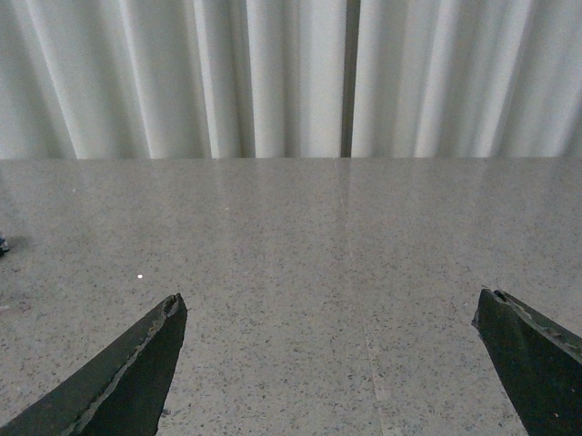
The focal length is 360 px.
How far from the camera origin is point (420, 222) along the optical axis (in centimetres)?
45.6

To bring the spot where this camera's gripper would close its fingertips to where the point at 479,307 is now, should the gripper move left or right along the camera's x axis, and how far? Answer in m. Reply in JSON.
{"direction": "right", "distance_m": 0.045}

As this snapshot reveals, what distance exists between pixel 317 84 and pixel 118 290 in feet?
1.533

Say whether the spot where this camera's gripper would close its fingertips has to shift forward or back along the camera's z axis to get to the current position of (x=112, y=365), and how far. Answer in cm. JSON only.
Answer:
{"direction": "back", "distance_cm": 3.1}

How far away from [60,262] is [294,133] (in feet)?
1.485

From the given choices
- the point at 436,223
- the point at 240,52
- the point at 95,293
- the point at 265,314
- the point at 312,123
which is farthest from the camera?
the point at 312,123

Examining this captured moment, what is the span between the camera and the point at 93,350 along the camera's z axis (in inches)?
11.22

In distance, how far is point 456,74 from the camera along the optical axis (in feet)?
2.013

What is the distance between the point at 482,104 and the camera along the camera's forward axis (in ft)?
2.093

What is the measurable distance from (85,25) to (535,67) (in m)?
0.760

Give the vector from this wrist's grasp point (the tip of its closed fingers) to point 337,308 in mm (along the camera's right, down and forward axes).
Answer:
(34, 55, 224)

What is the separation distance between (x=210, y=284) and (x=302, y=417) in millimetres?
161

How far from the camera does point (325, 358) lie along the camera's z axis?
0.910ft

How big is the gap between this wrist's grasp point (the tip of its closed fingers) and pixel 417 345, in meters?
0.222

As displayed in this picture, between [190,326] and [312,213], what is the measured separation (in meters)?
0.229

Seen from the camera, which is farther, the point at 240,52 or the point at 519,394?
the point at 240,52

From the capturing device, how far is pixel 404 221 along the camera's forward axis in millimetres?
459

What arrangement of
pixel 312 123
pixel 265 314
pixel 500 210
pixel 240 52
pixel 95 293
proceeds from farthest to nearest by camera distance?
pixel 312 123
pixel 240 52
pixel 500 210
pixel 95 293
pixel 265 314

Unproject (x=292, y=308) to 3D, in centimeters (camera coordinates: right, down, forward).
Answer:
(0.1, 7.7, 32.5)

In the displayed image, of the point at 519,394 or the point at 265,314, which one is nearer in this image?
the point at 519,394

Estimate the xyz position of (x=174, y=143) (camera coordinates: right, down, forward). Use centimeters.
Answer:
(-22.4, -15.0, 69.1)

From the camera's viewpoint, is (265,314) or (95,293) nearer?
(265,314)

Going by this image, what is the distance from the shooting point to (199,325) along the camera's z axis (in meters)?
0.309

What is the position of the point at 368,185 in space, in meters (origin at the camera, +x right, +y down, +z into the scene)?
(0.118, -0.056, 0.552)

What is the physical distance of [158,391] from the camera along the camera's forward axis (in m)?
0.084

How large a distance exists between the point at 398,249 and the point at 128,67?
0.547 m

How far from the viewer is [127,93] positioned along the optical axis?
663mm
